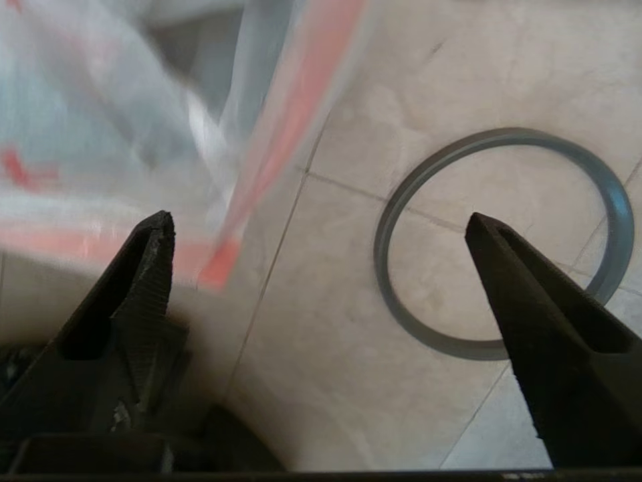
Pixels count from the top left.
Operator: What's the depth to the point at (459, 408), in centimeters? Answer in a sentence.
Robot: Along the camera's viewing axis, the point at (459, 408) is 55 centimeters out.
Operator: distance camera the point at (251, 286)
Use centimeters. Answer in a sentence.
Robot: The point at (251, 286) is at a depth of 49 centimeters.
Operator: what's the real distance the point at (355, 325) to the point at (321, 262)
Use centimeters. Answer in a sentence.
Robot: Going straight from the point at (355, 325) to the point at (321, 262) covers 9 centimeters.
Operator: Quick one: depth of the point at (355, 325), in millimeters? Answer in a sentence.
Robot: The point at (355, 325) has a depth from the camera of 509 millimeters.
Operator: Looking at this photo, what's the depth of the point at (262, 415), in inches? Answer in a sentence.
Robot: The point at (262, 415) appears at a camera distance of 22 inches.
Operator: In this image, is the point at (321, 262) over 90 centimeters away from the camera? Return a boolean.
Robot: False
